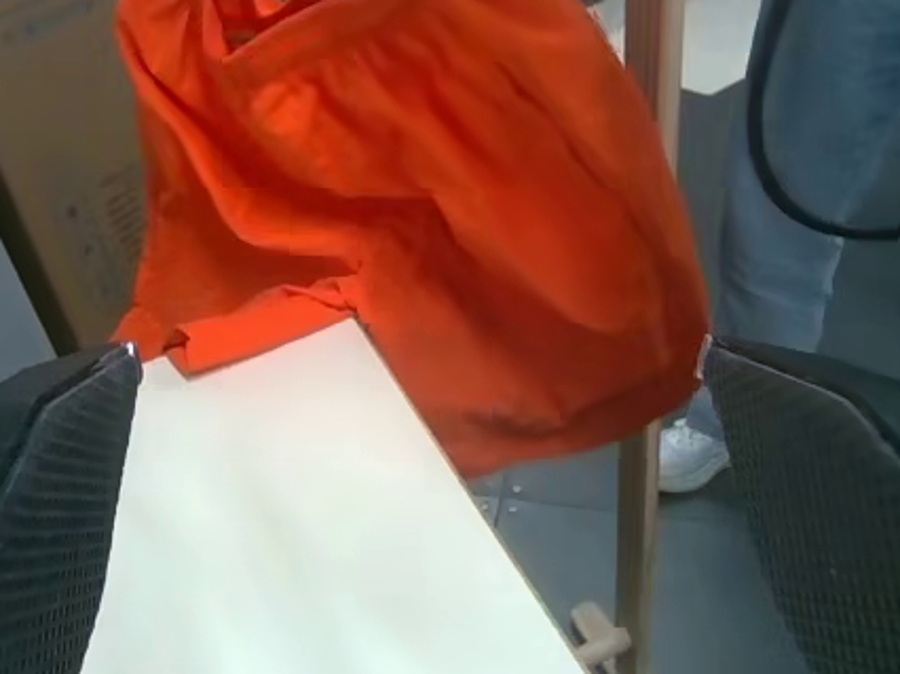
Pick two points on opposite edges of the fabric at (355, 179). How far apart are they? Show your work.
Physical size ≈ 29.6 cm
Edge pixels: (151, 179), (672, 179)
Apparent size = 672 - 151 = 521 px
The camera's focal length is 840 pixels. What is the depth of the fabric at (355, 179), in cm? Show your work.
Distance from the camera = focal length × physical size / apparent size = 840 × 29.6 / 521 = 47.7 cm
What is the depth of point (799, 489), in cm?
8.3
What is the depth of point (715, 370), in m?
0.105
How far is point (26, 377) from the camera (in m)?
0.088
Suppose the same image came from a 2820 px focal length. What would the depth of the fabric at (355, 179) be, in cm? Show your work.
Distance from the camera = focal length × physical size / apparent size = 2820 × 29.6 / 521 = 160.2 cm
